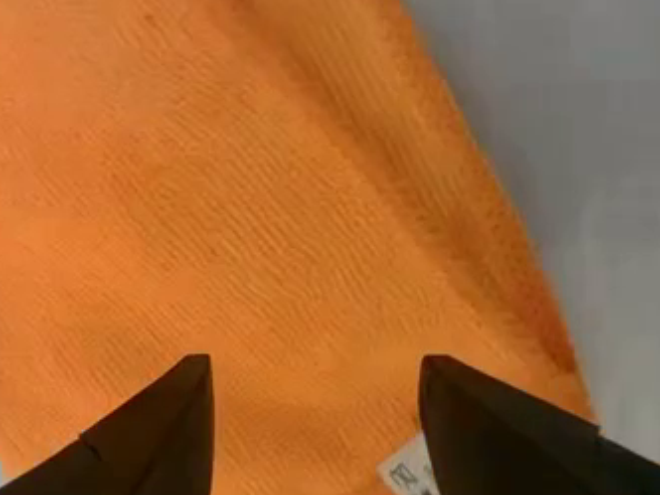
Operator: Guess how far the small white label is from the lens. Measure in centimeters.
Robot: 15.7
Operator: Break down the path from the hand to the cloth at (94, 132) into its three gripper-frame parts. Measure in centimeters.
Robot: left: 4.8, then up: 3.8, then forward: 5.1
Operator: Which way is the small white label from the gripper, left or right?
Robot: right
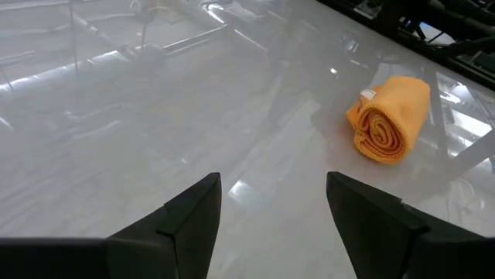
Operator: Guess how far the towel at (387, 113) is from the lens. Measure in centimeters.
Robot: 22.7
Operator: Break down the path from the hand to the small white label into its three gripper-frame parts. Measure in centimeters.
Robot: right: 11.3, then up: 1.4, then forward: 16.9
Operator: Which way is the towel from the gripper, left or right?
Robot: right
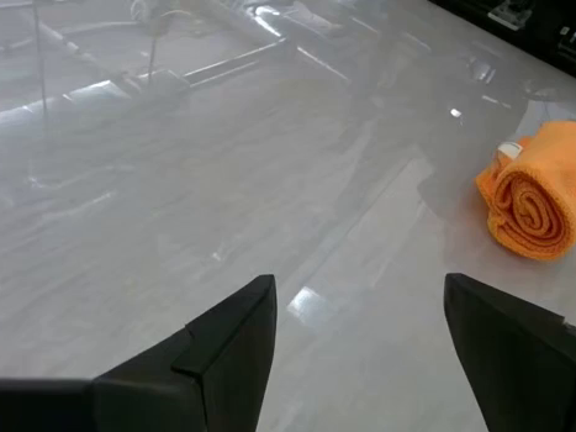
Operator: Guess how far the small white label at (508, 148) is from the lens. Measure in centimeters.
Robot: 26.5
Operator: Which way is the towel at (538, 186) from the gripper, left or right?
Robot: right
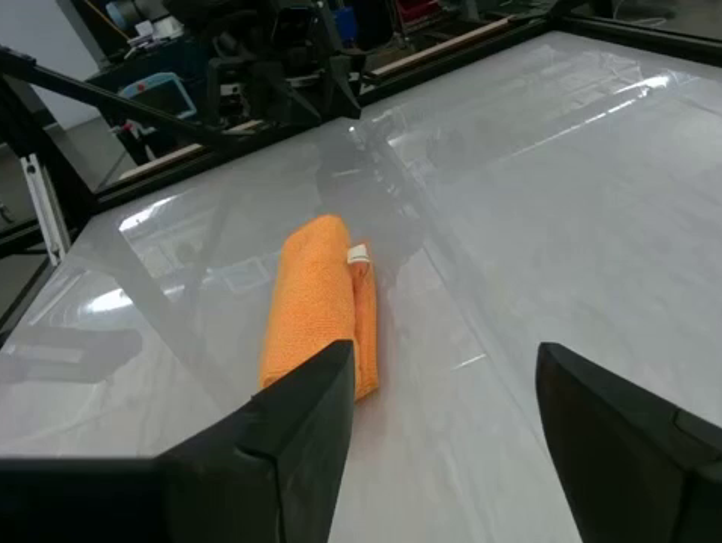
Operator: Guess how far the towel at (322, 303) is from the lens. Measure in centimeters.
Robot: 29.2
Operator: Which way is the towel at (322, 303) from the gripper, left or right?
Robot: left
